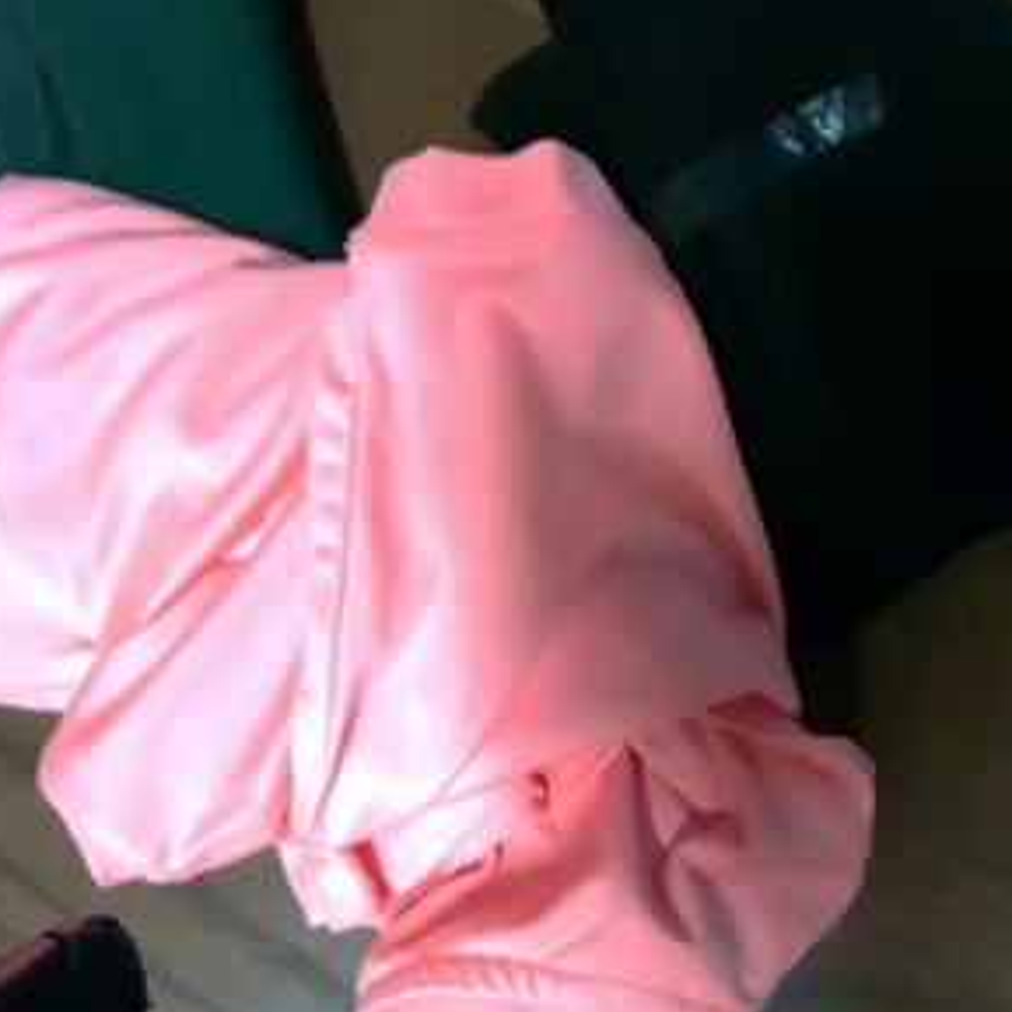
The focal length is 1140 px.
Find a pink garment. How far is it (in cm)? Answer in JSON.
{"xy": [306, 516], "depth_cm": 22.5}
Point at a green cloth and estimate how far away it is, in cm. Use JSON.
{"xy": [96, 57], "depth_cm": 27.0}
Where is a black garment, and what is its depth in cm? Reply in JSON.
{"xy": [975, 299], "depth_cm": 25.8}
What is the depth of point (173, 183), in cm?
26.5
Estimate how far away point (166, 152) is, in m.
0.268
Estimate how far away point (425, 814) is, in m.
0.235
